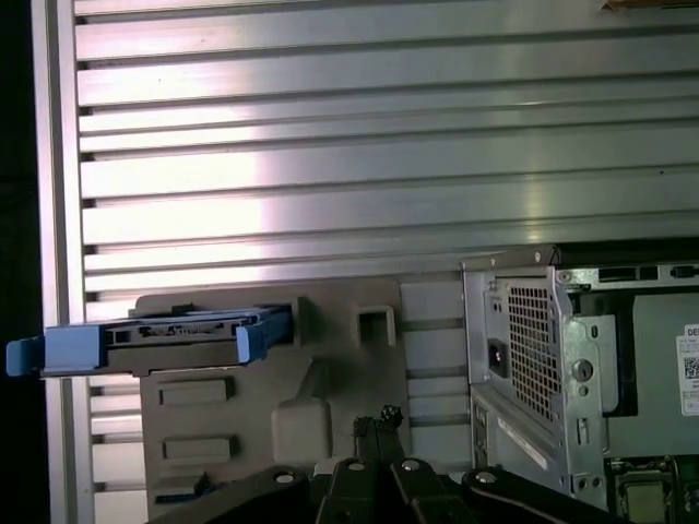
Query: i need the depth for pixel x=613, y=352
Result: Estimated at 18.9 cm.
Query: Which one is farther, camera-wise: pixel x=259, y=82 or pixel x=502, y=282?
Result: Pixel x=259, y=82 is farther.
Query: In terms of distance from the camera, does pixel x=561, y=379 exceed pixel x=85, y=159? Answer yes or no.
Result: No.
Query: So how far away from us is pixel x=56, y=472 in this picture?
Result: Depth: 35.7 cm.
